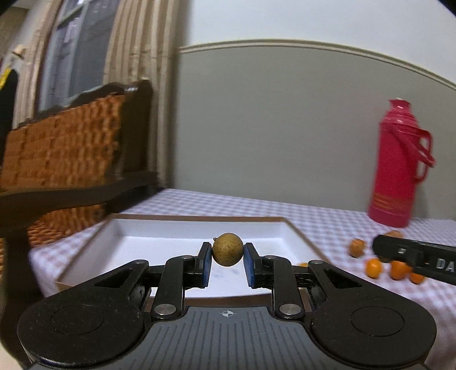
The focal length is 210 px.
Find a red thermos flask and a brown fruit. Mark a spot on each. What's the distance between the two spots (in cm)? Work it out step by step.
Red thermos flask: pixel (401, 150), depth: about 41.5 cm
Brown fruit: pixel (228, 246), depth: about 14.0 cm
Offset across the image: about 48.5 cm
Depth offset = 41.5 - 14.0 = 27.5 cm
Distance = sqrt(offset across the image^2 + depth offset^2) = sqrt(48.5^2 + 27.5^2) = 55.8 cm
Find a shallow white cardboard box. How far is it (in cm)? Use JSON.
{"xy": [127, 238], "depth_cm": 35.8}
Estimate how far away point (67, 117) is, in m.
0.68
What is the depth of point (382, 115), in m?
0.53
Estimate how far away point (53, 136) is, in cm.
72.1
